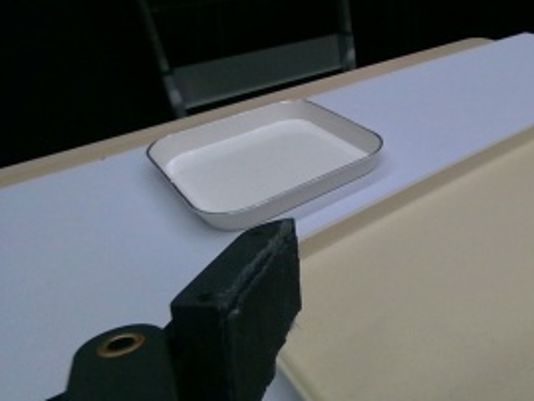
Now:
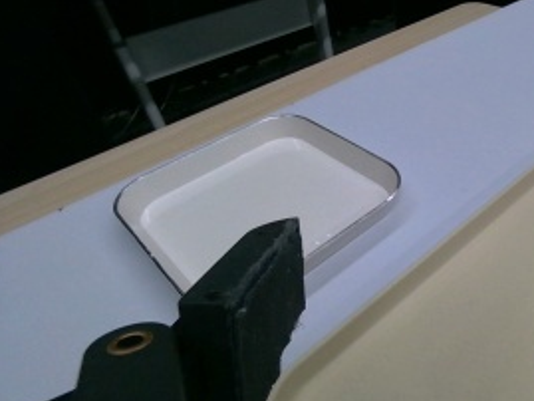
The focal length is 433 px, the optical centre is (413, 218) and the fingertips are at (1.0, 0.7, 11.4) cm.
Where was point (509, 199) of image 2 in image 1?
[472, 163]
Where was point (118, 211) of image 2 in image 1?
[150, 155]
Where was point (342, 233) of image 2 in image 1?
[323, 176]
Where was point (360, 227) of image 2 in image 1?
[340, 175]
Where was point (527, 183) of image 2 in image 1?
[490, 154]
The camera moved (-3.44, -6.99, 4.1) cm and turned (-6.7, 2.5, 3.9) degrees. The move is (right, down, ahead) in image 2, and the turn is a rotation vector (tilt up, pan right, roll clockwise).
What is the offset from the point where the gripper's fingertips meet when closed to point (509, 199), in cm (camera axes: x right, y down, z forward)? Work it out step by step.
Match in image 1: (472, 163)
Lens distortion: small
With the camera's turn undone = (472, 163) rotated by (6.7, -2.5, -3.9) degrees = (448, 108)
Shift in y = 108 - 199 = -91 px
Pixels from centre = 108 - 218 = -110 px
Depth = (focal length * move down - pixels from centre * move ahead) / shift = (433 * (-6.99) - (-110) * 4.1) / (-91) = (-3026.67 - (-451)) / (-91) = -2575.67 / (-91) = 28.3 cm
Right of the camera = (x - centre x) * depth / focal length = (509 - 413) * 28.3 / 433 = 6.3 cm
Down from the camera = (y - centre y) * depth / focal length = (199 - 218) * 28.3 / 433 = -1.2 cm
From the fingertips = (right, down, depth) - fingertips = (6.3, -1.2, 28.3) - (1.0, 0.7, 11.4) = (5.3, -1.9, 16.9) cm
Between the fingers? no
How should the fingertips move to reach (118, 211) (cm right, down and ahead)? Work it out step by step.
Match in image 1: (150, 155)
Lens distortion: small
With the camera's turn undone = (150, 155) rotated by (6.7, -2.5, -3.9) degrees = (111, 119)
Shift in y = 119 - 211 = -92 px
Pixels from centre = 119 - 218 = -99 px
Depth = (focal length * move down - pixels from centre * move ahead) / shift = (433 * (-6.99) - (-99) * 4.1) / (-92) = (-3026.67 - (-405.9)) / (-92) = -2620.77 / (-92) = 28.5 cm
Right of the camera: about -19.7 cm
Down from the camera: about -0.5 cm
From the fingertips = (right, down, depth) - fingertips = (-19.7, -0.5, 28.5) - (1.0, 0.7, 11.4) = (-20.7, -1.2, 17.1) cm
Between the fingers? no
